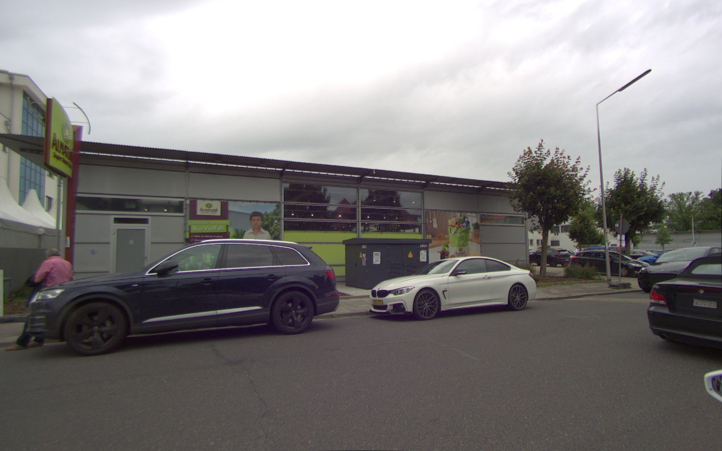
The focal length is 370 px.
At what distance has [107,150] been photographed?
13325 millimetres

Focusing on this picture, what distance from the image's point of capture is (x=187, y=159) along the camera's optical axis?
47.5 ft

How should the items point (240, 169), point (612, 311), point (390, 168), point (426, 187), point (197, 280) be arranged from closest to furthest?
point (197, 280)
point (612, 311)
point (240, 169)
point (390, 168)
point (426, 187)

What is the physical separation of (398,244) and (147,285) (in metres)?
9.97

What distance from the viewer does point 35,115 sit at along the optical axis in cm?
1023

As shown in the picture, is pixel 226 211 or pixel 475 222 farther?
pixel 475 222

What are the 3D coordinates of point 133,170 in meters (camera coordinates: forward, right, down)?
(13.86, -8.63, -2.08)

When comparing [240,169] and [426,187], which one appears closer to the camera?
[240,169]

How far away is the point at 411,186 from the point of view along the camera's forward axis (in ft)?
62.9

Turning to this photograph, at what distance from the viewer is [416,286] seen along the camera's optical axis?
325 inches

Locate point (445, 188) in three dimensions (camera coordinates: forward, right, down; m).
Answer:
(20.20, 4.47, -2.06)

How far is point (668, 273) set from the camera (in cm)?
488

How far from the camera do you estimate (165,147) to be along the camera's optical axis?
46.4 ft

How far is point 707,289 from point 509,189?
15074 mm

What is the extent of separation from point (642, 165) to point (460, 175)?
1432 centimetres

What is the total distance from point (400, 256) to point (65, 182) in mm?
11198

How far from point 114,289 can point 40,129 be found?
6458 millimetres

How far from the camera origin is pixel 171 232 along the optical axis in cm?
1433

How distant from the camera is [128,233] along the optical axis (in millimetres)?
13731

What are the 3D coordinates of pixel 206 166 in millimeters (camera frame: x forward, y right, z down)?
(15007, -6367, -2398)

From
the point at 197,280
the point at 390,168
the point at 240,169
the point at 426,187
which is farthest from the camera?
the point at 426,187

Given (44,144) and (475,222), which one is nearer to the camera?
(44,144)

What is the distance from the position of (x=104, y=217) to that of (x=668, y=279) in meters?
16.0
